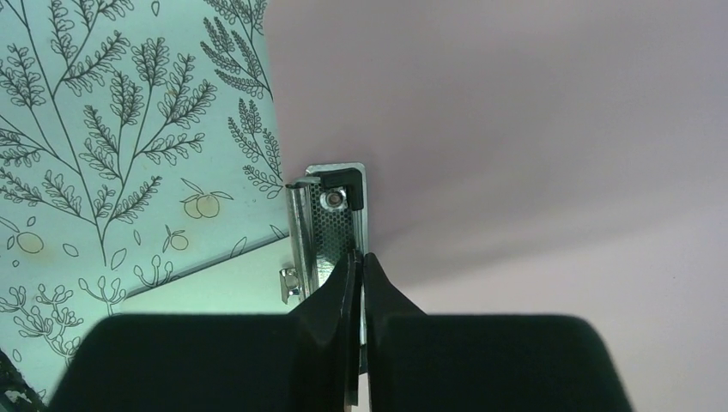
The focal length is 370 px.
Which of the spot at (462, 115) or the spot at (588, 308) is the shorter distance from the camera? Return JSON.
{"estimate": "spot at (462, 115)"}
Which is nearer to us in this shot, the spot at (695, 99) or the spot at (337, 284)? Return JSON.
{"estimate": "spot at (337, 284)"}
please estimate depth for the spot at (231, 182)
Measure in mm. Return JSON.
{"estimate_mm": 140}
Calculate the distance from the spot at (588, 308) to the spot at (231, 182). Measure in mm. Return JSON.
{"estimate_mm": 179}
distance from camera to the spot at (698, 173)? Measure in mm. Return JSON.
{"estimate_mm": 159}
